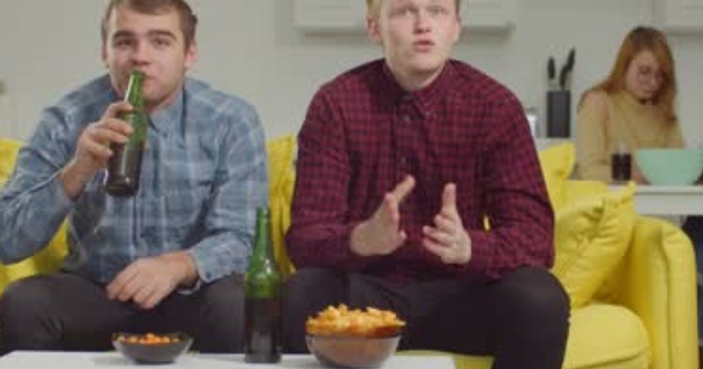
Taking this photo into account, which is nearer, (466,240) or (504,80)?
(466,240)

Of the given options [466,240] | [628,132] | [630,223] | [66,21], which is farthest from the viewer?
[66,21]

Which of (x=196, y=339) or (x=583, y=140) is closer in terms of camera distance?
(x=196, y=339)

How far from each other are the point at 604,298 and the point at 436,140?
59 cm

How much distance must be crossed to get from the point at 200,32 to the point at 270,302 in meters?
3.83

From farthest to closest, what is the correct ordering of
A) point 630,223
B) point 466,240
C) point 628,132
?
point 628,132 → point 630,223 → point 466,240

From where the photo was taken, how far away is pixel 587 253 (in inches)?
109

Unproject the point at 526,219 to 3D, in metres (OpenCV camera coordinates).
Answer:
(0.32, 0.06, 2.58)

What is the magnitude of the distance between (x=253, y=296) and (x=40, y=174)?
69cm

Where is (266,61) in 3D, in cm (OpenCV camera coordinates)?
(-35, -51, 586)

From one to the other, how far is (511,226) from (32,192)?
2.81 ft

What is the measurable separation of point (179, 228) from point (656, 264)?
0.90 meters

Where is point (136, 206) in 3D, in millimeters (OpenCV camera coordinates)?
(-399, 40, 2656)

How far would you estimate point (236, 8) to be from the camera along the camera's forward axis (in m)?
5.86

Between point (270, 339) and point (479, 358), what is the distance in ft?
1.82

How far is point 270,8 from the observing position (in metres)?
5.86

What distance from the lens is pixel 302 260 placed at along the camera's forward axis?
2.57 metres

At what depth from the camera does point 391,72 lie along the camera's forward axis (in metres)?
2.72

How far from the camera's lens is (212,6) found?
5.86m

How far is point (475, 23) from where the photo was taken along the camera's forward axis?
560 cm

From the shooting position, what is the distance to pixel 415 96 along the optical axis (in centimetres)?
268

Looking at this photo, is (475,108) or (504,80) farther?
(504,80)

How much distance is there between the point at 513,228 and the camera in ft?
8.35
